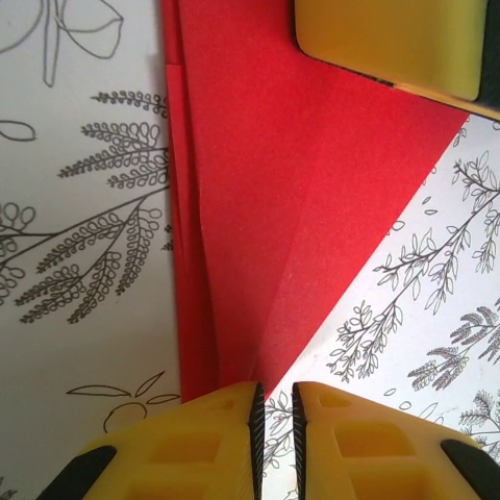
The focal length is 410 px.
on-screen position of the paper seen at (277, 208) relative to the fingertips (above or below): above
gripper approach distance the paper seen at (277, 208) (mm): 15
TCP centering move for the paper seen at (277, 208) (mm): left by 0; up by 41
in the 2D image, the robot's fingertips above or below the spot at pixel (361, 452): above
